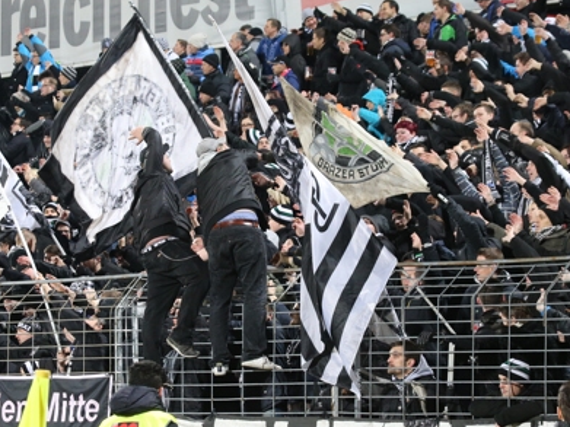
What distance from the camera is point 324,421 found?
10618 mm

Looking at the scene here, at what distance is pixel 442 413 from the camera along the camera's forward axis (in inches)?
416

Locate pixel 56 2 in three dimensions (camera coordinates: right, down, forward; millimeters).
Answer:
(-4002, -3697, 25727)

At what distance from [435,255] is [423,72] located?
19.8ft

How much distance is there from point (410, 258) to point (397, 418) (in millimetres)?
2523

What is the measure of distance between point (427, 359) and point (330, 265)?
3.15 ft

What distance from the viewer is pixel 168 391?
11.8 m

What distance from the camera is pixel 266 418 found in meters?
10.9

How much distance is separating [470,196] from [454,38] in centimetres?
553

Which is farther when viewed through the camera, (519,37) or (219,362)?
(519,37)

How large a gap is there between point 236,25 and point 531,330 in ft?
45.9

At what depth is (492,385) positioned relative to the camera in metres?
10.1

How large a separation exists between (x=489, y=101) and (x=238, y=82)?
13.3ft

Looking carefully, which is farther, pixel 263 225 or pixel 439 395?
pixel 263 225

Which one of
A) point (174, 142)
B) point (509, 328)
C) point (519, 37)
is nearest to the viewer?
point (509, 328)

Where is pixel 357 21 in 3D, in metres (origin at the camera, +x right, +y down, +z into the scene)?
(0.94, -2.48, 19.07)

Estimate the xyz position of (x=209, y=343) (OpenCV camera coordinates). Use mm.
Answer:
(-581, 994, 11330)

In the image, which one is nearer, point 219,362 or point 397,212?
point 219,362

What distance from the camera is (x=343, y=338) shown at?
10.5 meters

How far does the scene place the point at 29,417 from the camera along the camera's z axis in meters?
10.9

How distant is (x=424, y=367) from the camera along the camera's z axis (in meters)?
10.3

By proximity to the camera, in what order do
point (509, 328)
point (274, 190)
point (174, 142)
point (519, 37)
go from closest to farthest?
point (509, 328) → point (174, 142) → point (274, 190) → point (519, 37)

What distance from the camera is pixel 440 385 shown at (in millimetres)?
10677
